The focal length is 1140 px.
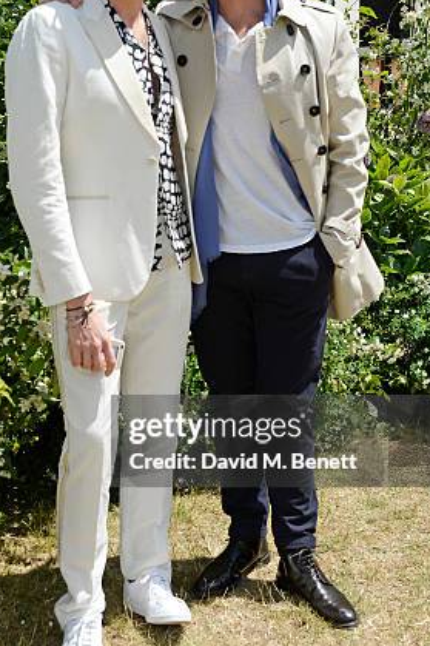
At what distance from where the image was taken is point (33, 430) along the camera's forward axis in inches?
164

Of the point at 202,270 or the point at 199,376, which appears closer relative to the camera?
the point at 202,270

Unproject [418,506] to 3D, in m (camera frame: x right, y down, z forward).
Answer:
(0.76, 0.68, 4.29)

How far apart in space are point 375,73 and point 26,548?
3.01m

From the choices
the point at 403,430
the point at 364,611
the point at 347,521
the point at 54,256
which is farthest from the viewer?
the point at 403,430

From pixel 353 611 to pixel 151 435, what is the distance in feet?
2.58

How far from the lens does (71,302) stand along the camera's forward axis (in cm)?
290

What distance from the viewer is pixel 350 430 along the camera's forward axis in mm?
4726

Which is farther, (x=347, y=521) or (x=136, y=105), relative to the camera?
(x=347, y=521)

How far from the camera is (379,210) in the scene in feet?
17.2

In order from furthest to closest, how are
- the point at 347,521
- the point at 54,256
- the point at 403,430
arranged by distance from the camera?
the point at 403,430, the point at 347,521, the point at 54,256

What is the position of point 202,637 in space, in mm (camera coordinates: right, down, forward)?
(-36, 898, 3295)

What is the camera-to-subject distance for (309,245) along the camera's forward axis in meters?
3.28

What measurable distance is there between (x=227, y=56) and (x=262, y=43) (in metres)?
0.11

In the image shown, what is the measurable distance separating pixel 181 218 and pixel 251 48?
0.53 m

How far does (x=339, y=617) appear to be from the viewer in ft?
11.0

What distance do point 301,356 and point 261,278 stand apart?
0.93ft

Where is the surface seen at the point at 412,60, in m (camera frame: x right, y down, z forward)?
(0.99, -1.32, 5.73)

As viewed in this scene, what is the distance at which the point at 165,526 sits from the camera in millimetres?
3387

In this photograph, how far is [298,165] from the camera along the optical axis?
3221 mm

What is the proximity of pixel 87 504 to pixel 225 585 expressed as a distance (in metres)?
0.68

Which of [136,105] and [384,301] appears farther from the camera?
[384,301]

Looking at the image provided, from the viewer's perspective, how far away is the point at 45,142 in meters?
2.81
